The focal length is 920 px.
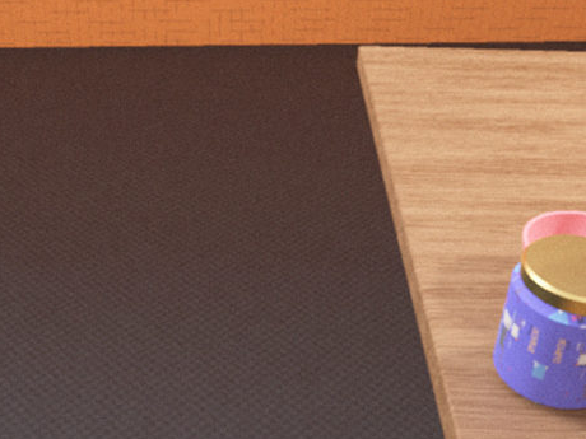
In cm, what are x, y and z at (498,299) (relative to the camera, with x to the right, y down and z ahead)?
(16.7, 6.5, 76.2)

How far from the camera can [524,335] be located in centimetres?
64.0

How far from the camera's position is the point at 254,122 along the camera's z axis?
9.104 ft

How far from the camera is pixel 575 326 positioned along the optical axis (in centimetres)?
61.3

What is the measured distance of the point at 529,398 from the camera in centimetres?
66.0

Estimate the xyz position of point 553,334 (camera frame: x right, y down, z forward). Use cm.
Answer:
(17.2, 7.6, 62.3)

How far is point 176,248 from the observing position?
86.82 inches

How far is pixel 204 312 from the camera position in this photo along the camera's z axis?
2.011 metres

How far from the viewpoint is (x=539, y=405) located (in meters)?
0.662

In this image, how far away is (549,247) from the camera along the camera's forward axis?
0.653m

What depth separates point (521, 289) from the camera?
0.639 m
